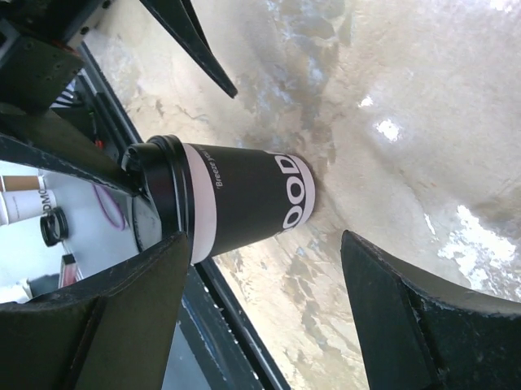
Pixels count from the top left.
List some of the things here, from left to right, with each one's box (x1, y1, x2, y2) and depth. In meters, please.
- white paper cup: [0, 189, 56, 225], 0.808 m
- white paper cup: [0, 176, 46, 192], 0.815 m
- black plastic cup lid: [40, 207, 69, 247], 0.858 m
- black plastic cup lid: [121, 136, 195, 251], 0.172 m
- black paper coffee cup: [148, 136, 315, 263], 0.184 m

